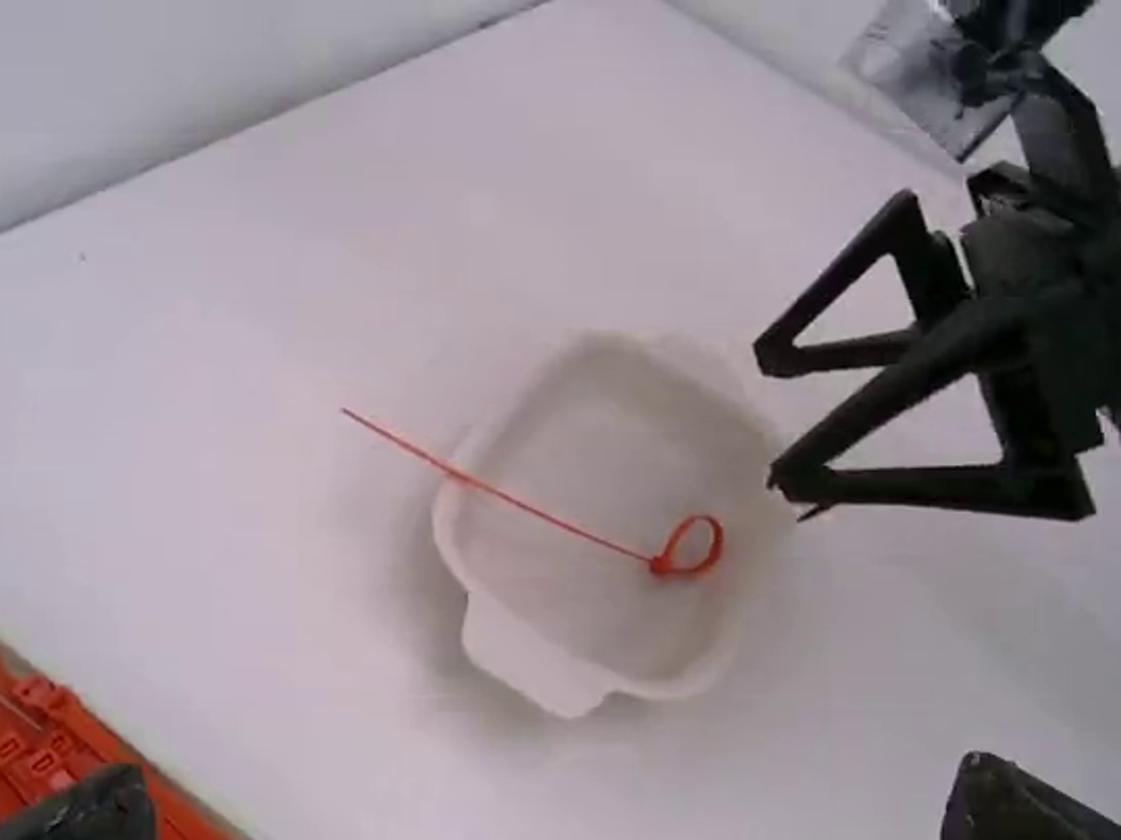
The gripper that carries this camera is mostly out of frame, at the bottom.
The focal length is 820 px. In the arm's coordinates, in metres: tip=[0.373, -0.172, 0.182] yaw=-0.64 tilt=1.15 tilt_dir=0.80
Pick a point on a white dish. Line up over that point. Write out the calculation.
White dish: pixel (541, 674)
Going straight down, the gripper lands: below the picture
Gap right in the picture ≈ 0.044 m
Gap up in the picture ≈ 0.107 m
Picture right, in the arm's axes = (cos(yaw), sin(yaw)) = (cos(-0.64), sin(-0.64)) = (0.802, -0.597)
Picture up, in the arm's axes = (-sin(yaw), cos(yaw)) = (0.597, 0.802)
Move = gap right × picture right + gap up × picture up = 0.044 × (0.802, -0.597) + 0.107 × (0.597, 0.802) = (0.099, 0.060) m
Target = tip + move = (0.373, -0.172) + (0.099, 0.060) = (0.472, -0.112) m
Length of the move = √(0.099² + 0.060²) = 0.116 m
Lined up before moving (within 0.02 m)? 0.116 ≥ 0.02, so no
